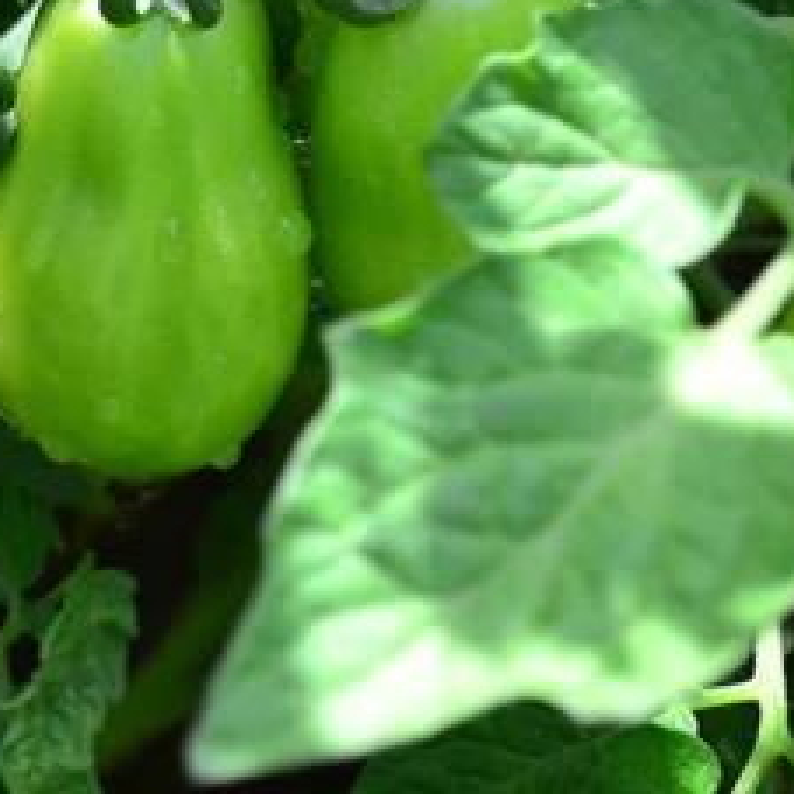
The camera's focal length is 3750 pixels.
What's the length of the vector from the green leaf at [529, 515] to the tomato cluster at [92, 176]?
124 millimeters
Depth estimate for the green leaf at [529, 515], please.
436 millimeters
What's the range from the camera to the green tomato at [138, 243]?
543 millimeters
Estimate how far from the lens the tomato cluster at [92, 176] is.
545 millimeters
